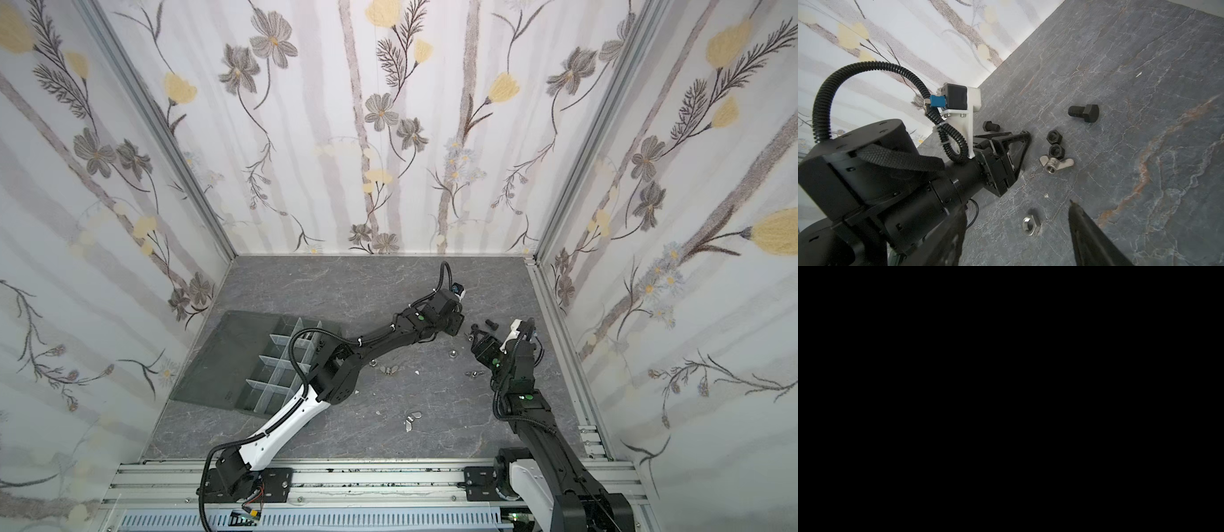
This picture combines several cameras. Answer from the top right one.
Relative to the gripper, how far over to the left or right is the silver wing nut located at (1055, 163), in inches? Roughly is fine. Approximately 2 in to the right.
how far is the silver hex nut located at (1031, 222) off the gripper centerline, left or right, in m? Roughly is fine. That's 0.02 m to the right.
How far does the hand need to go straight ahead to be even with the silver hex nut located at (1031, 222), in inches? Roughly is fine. Something like 3 in.
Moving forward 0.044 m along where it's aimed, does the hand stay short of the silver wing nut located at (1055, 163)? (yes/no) yes
